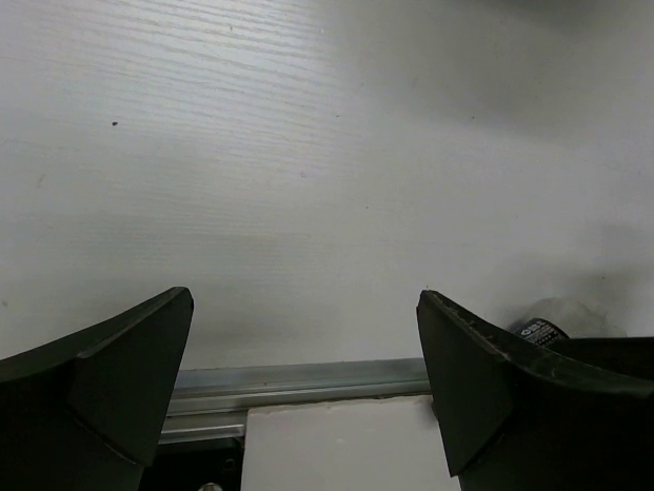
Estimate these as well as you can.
> For point (476, 428) and point (352, 398), whose distance to the camera is larger?
Point (352, 398)
> Find the depth of point (24, 154). [metres]
About 0.212 m
> For this image, determine the depth of point (642, 185). [metres]
About 0.369 m
> Is the distance from the camera to point (442, 267) greater than the distance to point (185, 356)?
Yep
> Please report the distance between the lens and point (372, 102). [metres]
About 0.270 m
> Please give distance of point (185, 356) from point (642, 185). [metres]
About 0.405 m
